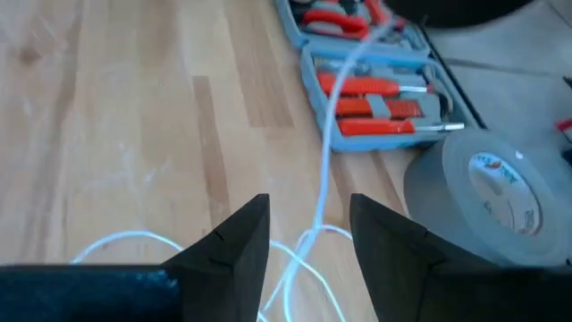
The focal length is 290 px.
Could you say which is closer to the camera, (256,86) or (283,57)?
(256,86)

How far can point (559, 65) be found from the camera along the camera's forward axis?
2.853 m

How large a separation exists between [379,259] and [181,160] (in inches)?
6.99

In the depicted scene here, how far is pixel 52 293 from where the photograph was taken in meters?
0.034

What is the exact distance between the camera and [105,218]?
18.4 cm

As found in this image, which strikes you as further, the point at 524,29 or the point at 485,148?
the point at 524,29

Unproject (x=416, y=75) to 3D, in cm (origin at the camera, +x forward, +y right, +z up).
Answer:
(35.8, 16.4, 10.4)

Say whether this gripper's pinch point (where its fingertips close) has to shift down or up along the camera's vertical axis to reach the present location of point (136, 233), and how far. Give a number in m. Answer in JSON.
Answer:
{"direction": "down", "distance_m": 0.030}

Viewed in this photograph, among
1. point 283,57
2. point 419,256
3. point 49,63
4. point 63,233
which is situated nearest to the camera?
point 419,256

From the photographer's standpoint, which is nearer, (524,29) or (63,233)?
(63,233)

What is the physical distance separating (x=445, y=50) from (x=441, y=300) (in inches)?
105.11

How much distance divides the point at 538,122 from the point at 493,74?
493mm

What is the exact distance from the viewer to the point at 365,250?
9.0 centimetres

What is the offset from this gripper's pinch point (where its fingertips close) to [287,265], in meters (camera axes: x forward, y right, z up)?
(0.099, -0.009, -0.058)

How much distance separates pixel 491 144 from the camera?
11.11 inches

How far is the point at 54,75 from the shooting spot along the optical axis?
0.219 metres

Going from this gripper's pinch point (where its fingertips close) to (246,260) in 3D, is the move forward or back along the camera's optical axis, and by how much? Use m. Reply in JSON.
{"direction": "back", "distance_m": 0.045}

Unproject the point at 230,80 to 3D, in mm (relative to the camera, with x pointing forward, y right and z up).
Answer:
(276, -53, 75)

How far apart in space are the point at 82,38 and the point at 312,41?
0.213m

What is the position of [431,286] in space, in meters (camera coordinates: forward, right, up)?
(0.057, 0.029, -0.026)

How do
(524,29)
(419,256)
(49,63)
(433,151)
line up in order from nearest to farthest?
(419,256) → (49,63) → (433,151) → (524,29)

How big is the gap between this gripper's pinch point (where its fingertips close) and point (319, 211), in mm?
133

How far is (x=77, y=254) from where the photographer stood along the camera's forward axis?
170 mm

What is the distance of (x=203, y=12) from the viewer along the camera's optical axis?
1.015 ft

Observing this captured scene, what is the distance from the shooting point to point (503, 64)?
246.7 cm

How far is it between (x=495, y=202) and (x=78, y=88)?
15.59 inches

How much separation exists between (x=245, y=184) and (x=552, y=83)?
3.487 m
